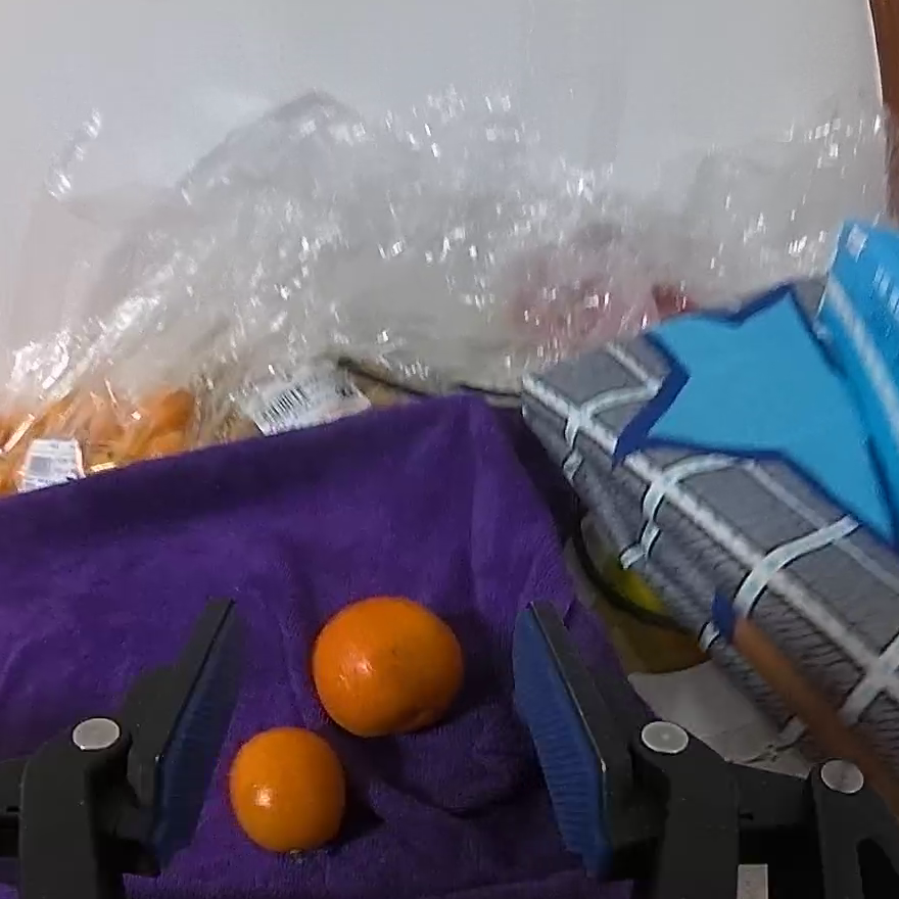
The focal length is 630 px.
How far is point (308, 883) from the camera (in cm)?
14.3
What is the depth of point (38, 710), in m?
0.212
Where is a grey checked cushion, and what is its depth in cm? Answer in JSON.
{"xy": [880, 629], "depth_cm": 11.4}
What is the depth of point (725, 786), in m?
0.064
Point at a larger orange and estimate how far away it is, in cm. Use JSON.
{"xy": [386, 665], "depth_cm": 16.3}
